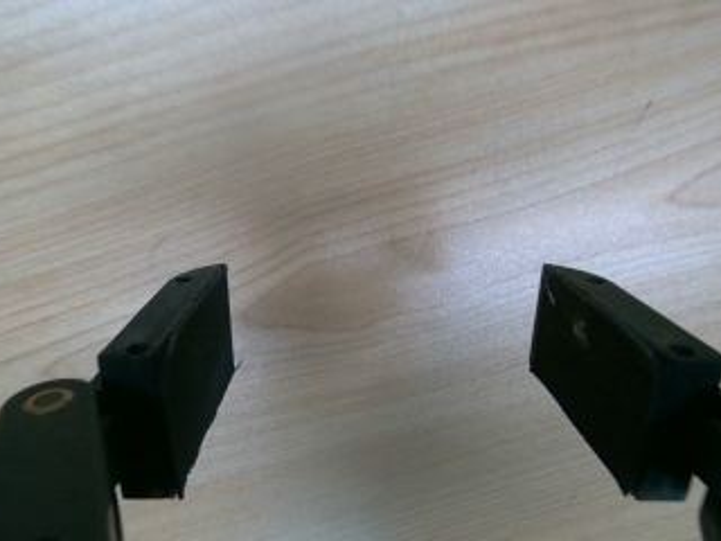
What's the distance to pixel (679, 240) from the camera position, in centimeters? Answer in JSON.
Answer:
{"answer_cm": 15.0}
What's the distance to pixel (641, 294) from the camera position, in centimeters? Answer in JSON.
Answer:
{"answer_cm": 15.3}
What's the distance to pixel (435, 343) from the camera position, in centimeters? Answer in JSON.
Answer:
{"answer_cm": 14.8}
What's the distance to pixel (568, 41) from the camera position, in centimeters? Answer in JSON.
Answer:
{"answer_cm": 13.2}
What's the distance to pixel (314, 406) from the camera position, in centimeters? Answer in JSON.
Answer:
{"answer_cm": 14.7}
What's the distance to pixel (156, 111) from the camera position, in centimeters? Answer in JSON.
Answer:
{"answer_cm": 12.2}
